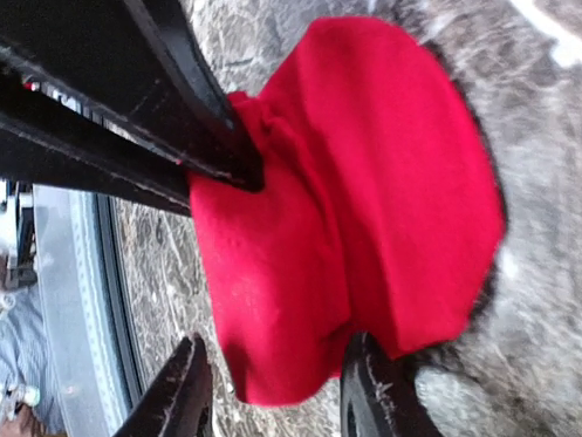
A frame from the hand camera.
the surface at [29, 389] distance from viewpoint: 73 centimeters.
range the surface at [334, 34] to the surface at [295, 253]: 5 centimeters.
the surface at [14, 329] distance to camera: 76 centimeters.
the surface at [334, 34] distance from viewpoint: 9 centimeters.
